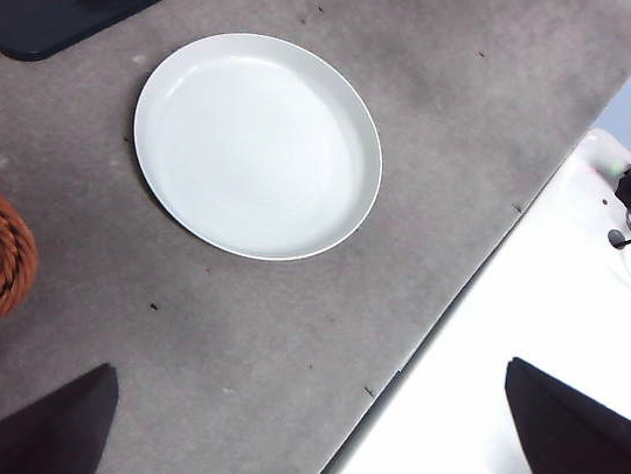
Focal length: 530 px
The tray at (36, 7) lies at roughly 39 centimetres from the camera.
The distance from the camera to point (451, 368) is 40 centimetres.
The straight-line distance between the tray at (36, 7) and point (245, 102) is 16 centimetres.
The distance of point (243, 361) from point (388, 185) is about 19 centimetres.
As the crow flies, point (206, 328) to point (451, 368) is 19 centimetres.
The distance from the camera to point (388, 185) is 44 centimetres.
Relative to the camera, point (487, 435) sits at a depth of 39 centimetres.
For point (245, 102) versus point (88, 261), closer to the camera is point (88, 261).
